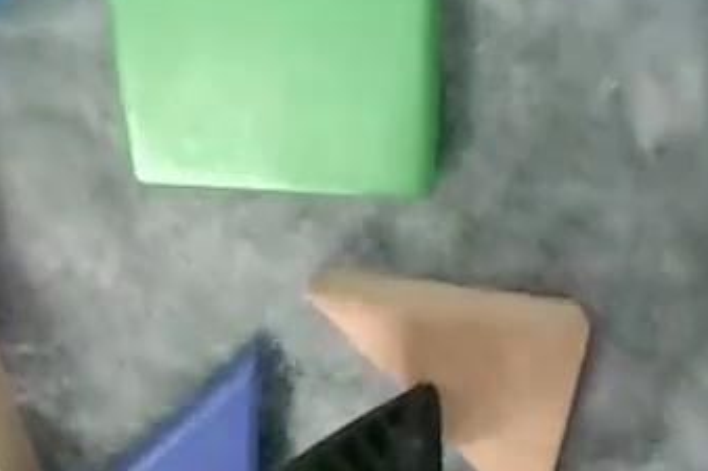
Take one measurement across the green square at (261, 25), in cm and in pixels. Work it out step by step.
True size ~ 3.5 cm
Opposite edges: (114, 24), (437, 27)
Size in pixels = sqrt((437 - 114)**2 + (27 - 24)**2) = 323 px
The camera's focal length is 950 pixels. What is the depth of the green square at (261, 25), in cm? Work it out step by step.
Distance = focal length * true size / size in pixels = 950 * 3.5 / 323 = 10.3 cm
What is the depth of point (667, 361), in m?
0.126
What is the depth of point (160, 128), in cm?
10.8
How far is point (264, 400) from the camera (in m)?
0.133
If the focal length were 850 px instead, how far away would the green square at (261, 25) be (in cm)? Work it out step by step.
Distance = focal length * true size / size in pixels = 850 * 3.5 / 323 = 9.2 cm
